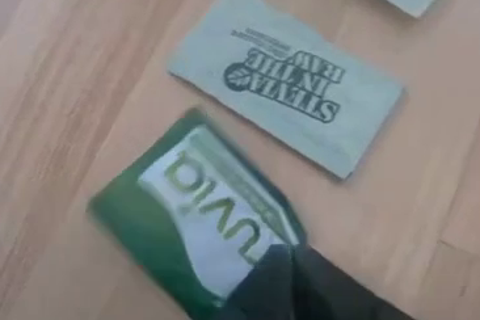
If the image were flipped only top to bottom, which side of the green Truvia sachet at (196, 220) would the pale Stevia sachet at (286, 79) be on, left or right?
Right
If a tracker's offset is estimated x minus true x (rightward positive), and it put the estimate on the green Truvia sachet at (196, 220) when the truth was the pale Stevia sachet at (286, 79), is the offset negative or positive?
Negative
